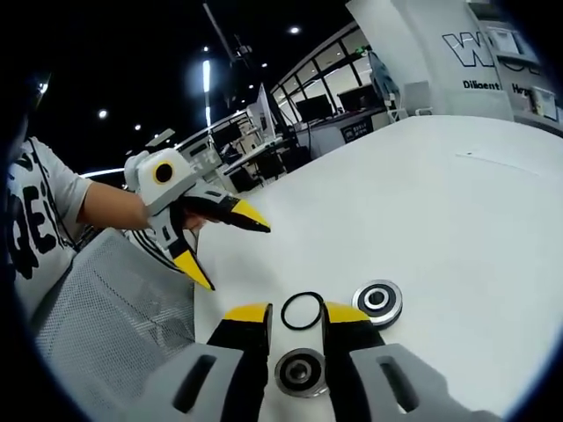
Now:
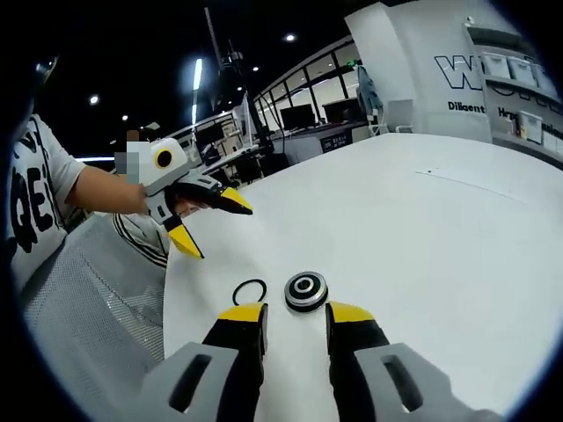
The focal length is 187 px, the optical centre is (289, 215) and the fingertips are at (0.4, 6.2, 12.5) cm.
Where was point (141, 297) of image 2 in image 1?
[168, 313]
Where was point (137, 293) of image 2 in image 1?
[164, 308]
